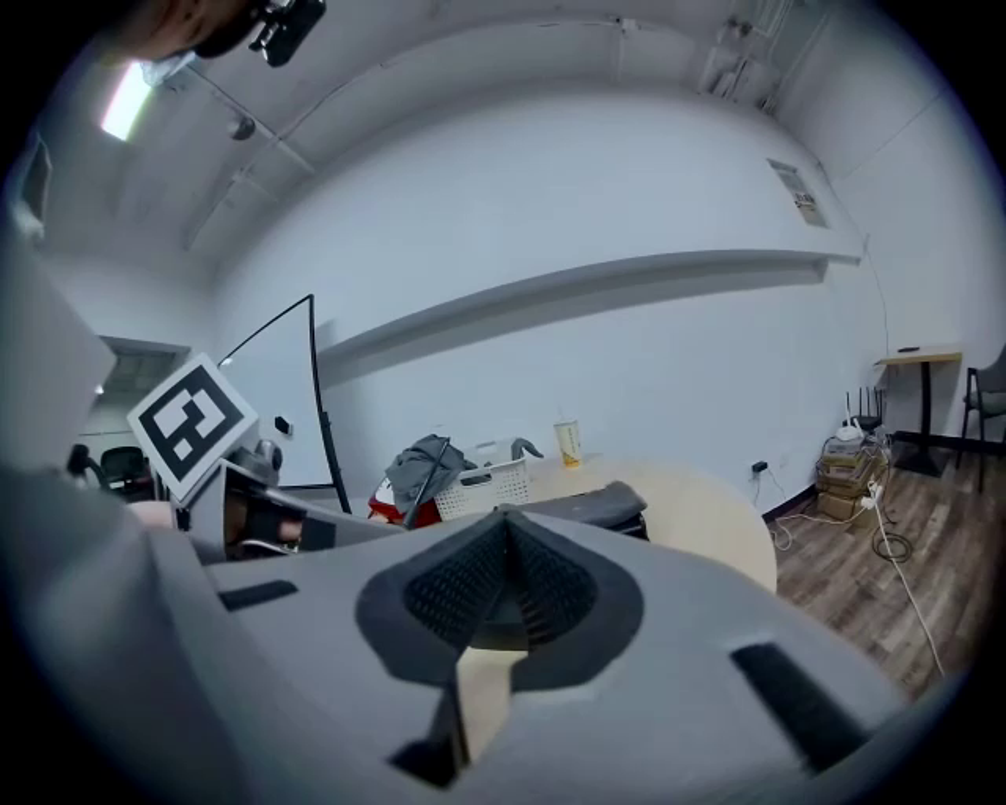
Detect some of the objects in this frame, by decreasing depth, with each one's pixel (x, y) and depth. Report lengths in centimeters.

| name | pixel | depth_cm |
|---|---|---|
| yellow cup | [568, 437] | 74.5 |
| white plastic basket | [508, 481] | 51.3 |
| gray cloth | [409, 469] | 50.9 |

